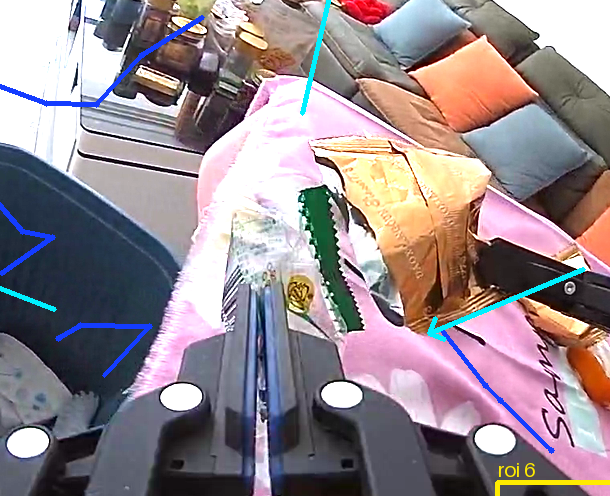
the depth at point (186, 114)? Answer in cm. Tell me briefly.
It's about 96.0 centimetres away.
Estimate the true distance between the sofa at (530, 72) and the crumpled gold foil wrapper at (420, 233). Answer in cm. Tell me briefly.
It's about 197.4 centimetres.
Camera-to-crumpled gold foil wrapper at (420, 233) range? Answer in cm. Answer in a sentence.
The camera is 18.9 centimetres from the crumpled gold foil wrapper at (420, 233).
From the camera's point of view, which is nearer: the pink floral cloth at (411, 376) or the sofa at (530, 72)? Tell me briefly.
Closer: the pink floral cloth
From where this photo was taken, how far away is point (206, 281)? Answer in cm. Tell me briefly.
Roughly 22.0 centimetres from the viewpoint.
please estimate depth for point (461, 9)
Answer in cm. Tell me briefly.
207.7 centimetres from the camera.
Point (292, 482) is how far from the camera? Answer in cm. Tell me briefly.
7.3 centimetres or so.
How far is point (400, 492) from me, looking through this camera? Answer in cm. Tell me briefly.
Roughly 6.3 centimetres.
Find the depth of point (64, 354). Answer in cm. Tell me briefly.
Looks like 34.0 centimetres.
